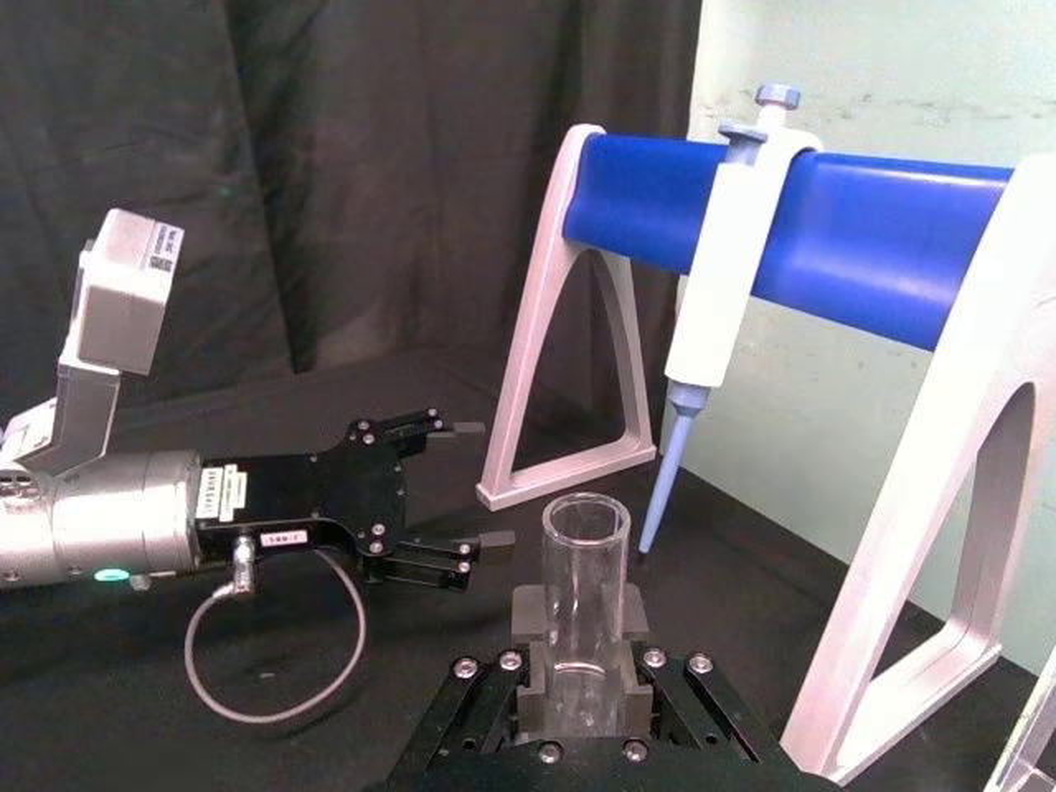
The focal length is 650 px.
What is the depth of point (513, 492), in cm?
50.6
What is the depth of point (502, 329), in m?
0.84
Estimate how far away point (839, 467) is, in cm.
77.0
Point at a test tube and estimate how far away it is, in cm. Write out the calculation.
Pixel: (584, 523)
Edge pixels: (546, 614), (621, 614)
Size in pixels = 621 - 546 = 75 px
Actual size ≈ 1.6 cm
Distance from the camera = focal length · actual size / size in pixels = 650 · 1.6 / 75 = 13.9 cm
